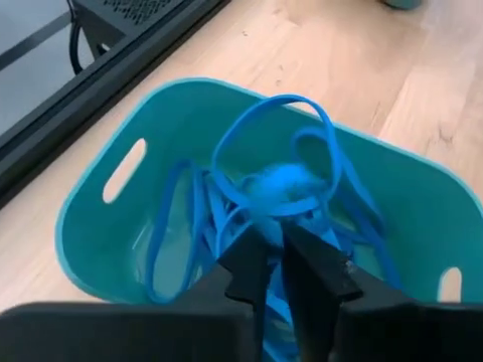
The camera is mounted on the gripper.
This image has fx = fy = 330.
the corner teal basket at (440,239) left/right from fingers	Right 3 inches
